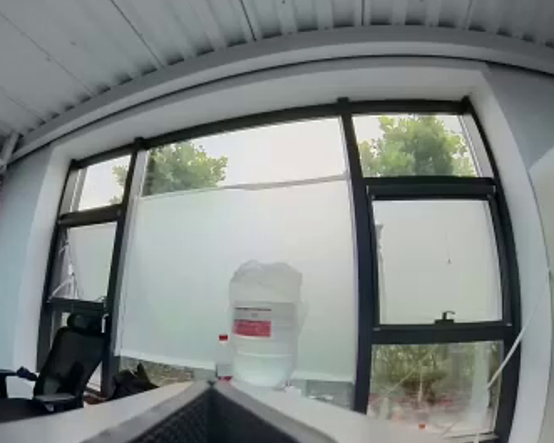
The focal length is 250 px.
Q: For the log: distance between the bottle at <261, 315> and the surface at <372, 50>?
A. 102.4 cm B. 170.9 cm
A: B. 170.9 cm
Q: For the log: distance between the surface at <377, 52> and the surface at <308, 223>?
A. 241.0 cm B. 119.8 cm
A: B. 119.8 cm
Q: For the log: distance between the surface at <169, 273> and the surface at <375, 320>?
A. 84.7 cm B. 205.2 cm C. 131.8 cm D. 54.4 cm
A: C. 131.8 cm
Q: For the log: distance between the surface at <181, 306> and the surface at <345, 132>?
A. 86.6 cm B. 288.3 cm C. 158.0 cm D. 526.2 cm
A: C. 158.0 cm
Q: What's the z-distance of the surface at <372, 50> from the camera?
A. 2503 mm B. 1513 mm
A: B. 1513 mm
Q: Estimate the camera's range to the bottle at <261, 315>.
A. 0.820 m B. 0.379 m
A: A. 0.820 m
